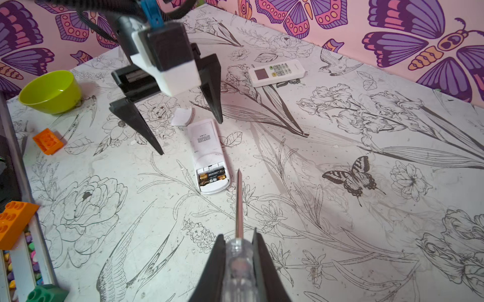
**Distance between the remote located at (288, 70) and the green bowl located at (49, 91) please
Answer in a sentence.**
I'd say 59.0 centimetres.

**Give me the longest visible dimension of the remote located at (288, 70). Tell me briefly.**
Looks like 13.1 centimetres.

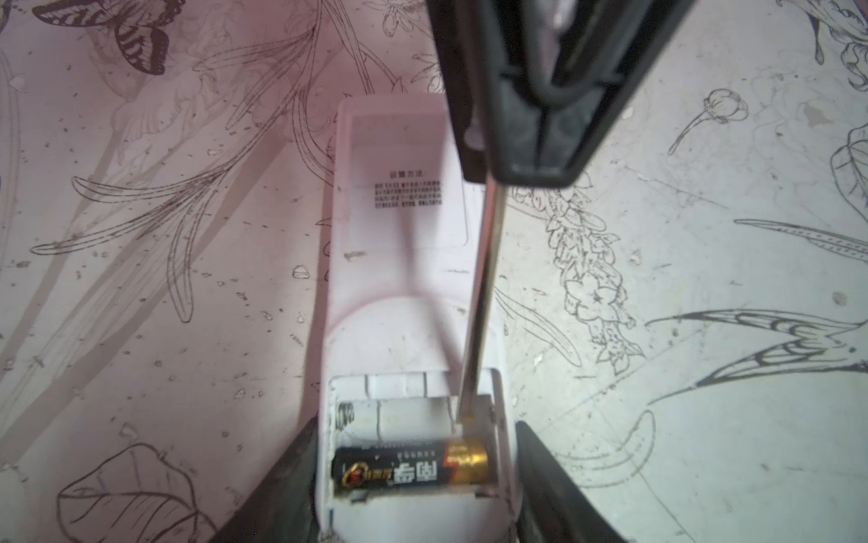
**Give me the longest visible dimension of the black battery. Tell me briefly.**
Looks like 4.3 centimetres.

